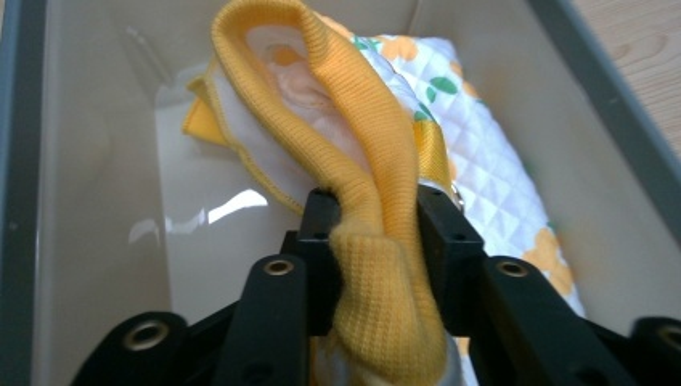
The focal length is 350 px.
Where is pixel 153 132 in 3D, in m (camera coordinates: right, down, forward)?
(-0.103, -0.033, 0.190)

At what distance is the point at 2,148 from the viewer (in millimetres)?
95

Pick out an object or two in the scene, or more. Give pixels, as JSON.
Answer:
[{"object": "yellow cloth", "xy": [352, 137]}]

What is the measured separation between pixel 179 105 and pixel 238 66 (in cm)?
11.7

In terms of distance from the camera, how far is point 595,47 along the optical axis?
0.12 metres

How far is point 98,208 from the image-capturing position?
12.8 centimetres

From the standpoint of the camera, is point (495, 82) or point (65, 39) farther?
point (495, 82)

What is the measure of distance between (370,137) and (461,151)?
0.08 metres

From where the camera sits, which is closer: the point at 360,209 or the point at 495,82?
the point at 360,209

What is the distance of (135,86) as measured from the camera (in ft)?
0.59

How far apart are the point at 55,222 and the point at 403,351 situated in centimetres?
10.8

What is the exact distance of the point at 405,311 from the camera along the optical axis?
73 millimetres

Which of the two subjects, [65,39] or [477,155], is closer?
[65,39]

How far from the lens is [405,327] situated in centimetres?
7.2

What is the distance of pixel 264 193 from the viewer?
187mm

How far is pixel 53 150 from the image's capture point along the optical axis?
11.2 cm

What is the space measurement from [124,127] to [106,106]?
1.4cm

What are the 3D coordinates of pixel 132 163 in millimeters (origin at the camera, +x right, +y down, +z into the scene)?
(-97, -14, 161)
